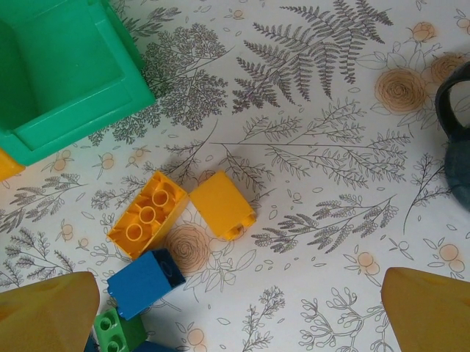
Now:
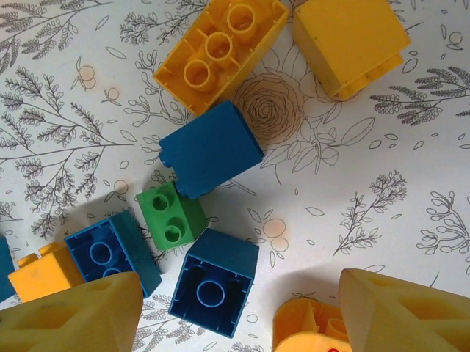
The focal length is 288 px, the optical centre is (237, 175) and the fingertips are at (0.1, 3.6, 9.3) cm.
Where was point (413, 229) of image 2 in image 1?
[294, 330]
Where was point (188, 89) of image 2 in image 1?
[129, 242]
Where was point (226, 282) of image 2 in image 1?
out of view
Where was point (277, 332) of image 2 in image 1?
out of view
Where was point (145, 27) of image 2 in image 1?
[107, 198]
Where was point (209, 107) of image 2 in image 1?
[141, 253]
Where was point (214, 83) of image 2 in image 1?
[145, 237]
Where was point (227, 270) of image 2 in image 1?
out of view
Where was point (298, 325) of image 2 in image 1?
out of view
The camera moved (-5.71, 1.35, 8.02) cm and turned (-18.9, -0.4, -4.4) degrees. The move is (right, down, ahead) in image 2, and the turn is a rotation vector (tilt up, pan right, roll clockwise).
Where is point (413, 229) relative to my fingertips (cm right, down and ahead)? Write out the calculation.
In image 1: (294, 330)
Lens distortion: small
With the camera's turn undone = (294, 330) rotated by (18.9, 0.4, 4.4) degrees = (282, 226)
Shift in x = 282 − 413 = -131 px
Pixels from centre = 282 − 237 = 45 px
Depth = (focal length × move right − pixels from centre × move ahead) ÷ shift = (288 × (-5.71) − 45 × 8.02) ÷ (-131) = (-1644.48 − 360.9) ÷ (-131) = -2005.38 ÷ (-131) = 15.3 cm
Right of the camera ≈ 9.5 cm
Down from the camera ≈ 2.9 cm
Offset = (right, down, depth) − fingertips = (9.5, 2.9, 15.3) − (0.1, 3.6, 9.3) = (9.4, -0.7, 6.0) cm
Would closing now pinch that exact spot? no
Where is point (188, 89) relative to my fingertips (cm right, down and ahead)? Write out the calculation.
In image 1: (129, 242)
Lens distortion: small
With the camera's turn undone = (129, 242) rotated by (18.9, 0.4, 4.4) degrees = (132, 138)
Shift in x = 132 − 188 = -56 px
Pixels from centre = 132 − 237 = -105 px
Depth = (focal length × move right − pixels from centre × move ahead) ÷ shift = (288 × (-5.71) − (-105) × 8.02) ÷ (-56) = (-1644.48 − (-842.1)) ÷ (-56) = -802.38 ÷ (-56) = 14.3 cm
Right of the camera = (x − centre x) × depth ÷ focal length = (188 − 237) × 14.3 ÷ 288 = -2.4 cm
Down from the camera = (y − centre y) × depth ÷ focal length = (89 − 175) × 14.3 ÷ 288 = -4.3 cm
Offset = (right, down, depth) − fingertips = (-2.4, -4.3, 14.3) − (0.1, 3.6, 9.3) = (-2.5, -7.9, 5.0) cm
Would closing now pinch that exact spot? no
